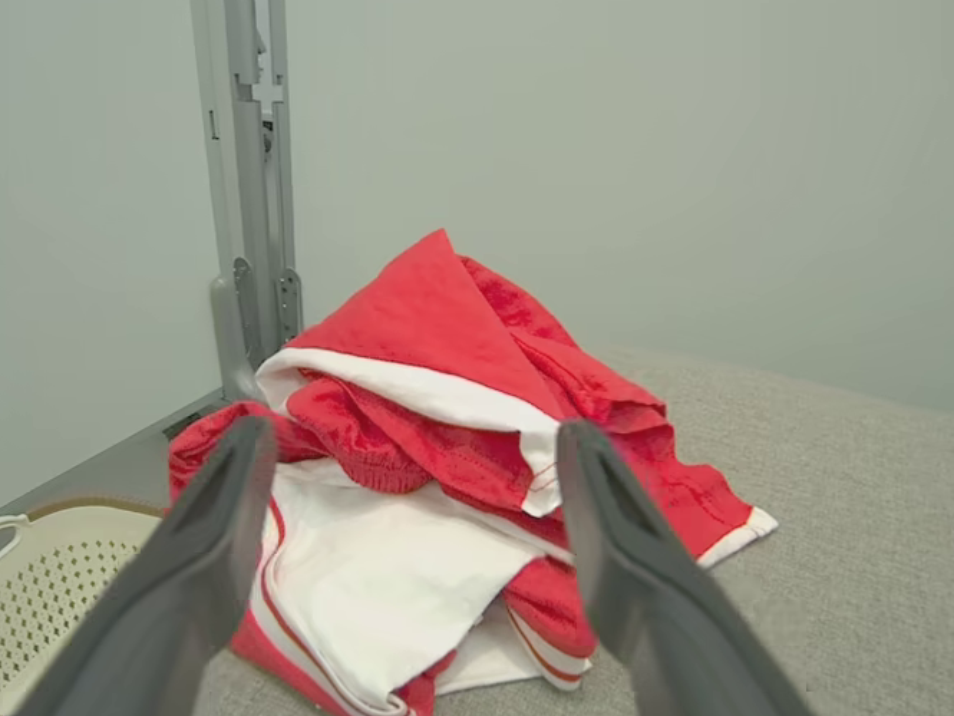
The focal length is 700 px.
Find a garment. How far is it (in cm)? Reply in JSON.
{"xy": [415, 587], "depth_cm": 26.2}
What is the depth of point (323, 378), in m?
0.310
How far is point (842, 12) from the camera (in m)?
0.619
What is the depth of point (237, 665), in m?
0.281
